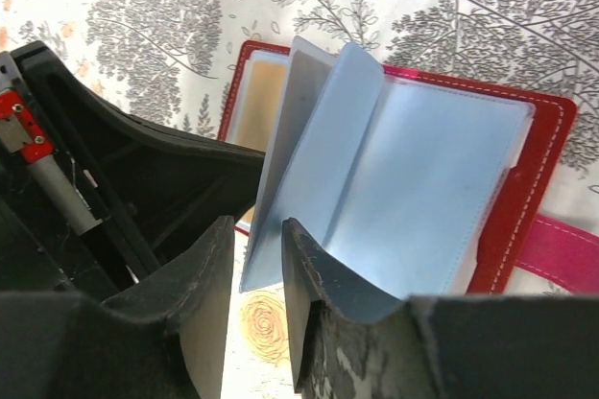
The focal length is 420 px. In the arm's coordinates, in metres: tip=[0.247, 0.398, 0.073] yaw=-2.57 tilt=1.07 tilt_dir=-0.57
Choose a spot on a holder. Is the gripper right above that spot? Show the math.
Holder: at (541, 148)
Going straight down, the gripper lands at: (267, 226)
Gap right in the image: about 0.082 m
Gap up in the image: about 0.028 m
Image right, in the arm's axes = (cos(yaw), sin(yaw)) = (cos(-2.57), sin(-2.57)) = (-0.841, -0.541)
Image up, in the arm's axes = (-sin(yaw), cos(yaw)) = (0.541, -0.841)
Move = gap right * image right + gap up * image up = 0.082 * (-0.841, -0.541) + 0.028 * (0.541, -0.841) = (-0.054, -0.068) m
Goal = tip + move = (0.247, 0.398) + (-0.054, -0.068) = (0.193, 0.330) m
Length of the move = sqrt((-0.054)^2 + (-0.068)^2) = 0.087 m
Lined up (within 0.02 m)? 0.087 >= 0.02, so no
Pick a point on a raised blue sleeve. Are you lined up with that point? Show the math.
Raised blue sleeve: at (319, 172)
Going straight down, the gripper lands at: (267, 226)
Gap right in the image: about 0.011 m
Gap up in the image: about 0.020 m
Image right, in the arm's axes = (cos(yaw), sin(yaw)) = (cos(-2.57), sin(-2.57)) = (-0.841, -0.541)
Image up, in the arm's axes = (-sin(yaw), cos(yaw)) = (0.541, -0.841)
Move = gap right * image right + gap up * image up = 0.011 * (-0.841, -0.541) + 0.020 * (0.541, -0.841) = (0.002, -0.023) m
Goal = tip + move = (0.247, 0.398) + (0.002, -0.023) = (0.249, 0.375) m
Length of the move = sqrt(0.002^2 + (-0.023)^2) = 0.023 m
Lined up (within 0.02 m)? 0.023 >= 0.02, so no
